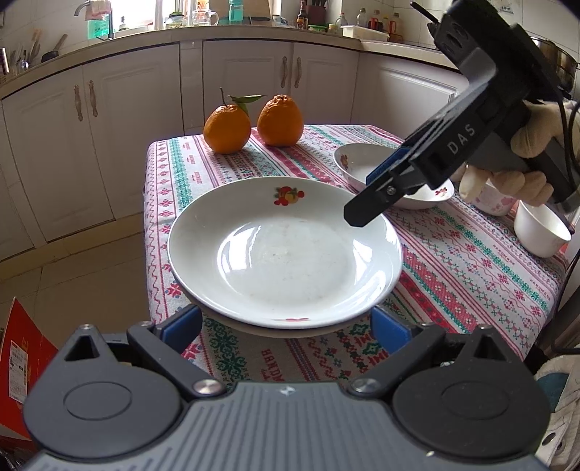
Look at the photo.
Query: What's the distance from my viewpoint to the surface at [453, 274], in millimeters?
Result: Looks like 231mm.
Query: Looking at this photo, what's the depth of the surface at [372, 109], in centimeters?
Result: Around 114.3cm.
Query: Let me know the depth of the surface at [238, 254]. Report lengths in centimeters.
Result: 21.7cm from the camera.
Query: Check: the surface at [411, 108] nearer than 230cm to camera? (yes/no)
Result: Yes
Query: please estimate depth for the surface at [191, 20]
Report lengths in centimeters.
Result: About 80.8cm.
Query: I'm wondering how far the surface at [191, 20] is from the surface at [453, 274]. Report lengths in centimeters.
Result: Roughly 128.1cm in a straight line.
